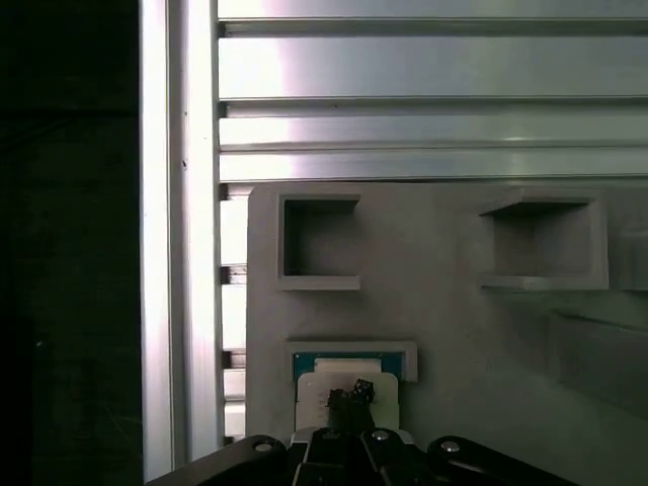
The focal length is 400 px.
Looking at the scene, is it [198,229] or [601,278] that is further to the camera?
[198,229]

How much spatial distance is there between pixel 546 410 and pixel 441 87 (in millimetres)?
162

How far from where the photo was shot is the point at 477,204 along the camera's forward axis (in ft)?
0.619

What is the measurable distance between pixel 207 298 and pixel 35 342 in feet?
3.490

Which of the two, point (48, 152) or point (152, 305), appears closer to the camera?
point (152, 305)

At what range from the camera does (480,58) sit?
0.646 ft

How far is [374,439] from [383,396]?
5.4 cm

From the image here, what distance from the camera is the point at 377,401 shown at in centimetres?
16.9

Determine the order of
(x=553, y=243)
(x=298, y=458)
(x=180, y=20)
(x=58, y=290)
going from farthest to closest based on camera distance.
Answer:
1. (x=58, y=290)
2. (x=180, y=20)
3. (x=553, y=243)
4. (x=298, y=458)

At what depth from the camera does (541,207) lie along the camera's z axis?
163 millimetres

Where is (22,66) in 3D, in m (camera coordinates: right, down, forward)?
(-0.764, -0.464, 1.010)

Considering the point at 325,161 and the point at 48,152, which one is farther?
the point at 48,152

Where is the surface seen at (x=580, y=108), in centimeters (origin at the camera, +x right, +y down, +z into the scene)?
(12.9, -7.0, 19.9)

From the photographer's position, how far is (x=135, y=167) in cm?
100.6

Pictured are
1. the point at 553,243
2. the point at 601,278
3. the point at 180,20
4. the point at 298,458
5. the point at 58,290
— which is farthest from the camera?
the point at 58,290

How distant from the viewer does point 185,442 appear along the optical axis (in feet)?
0.621

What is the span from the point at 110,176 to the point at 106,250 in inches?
7.35

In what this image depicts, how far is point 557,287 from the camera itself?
0.150 m

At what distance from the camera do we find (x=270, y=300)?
18.6cm

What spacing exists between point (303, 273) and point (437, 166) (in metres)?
0.083

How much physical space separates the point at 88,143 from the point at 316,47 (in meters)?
1.016

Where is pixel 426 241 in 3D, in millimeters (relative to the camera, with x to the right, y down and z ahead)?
(49, -3, 188)

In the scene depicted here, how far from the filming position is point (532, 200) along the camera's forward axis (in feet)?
0.503
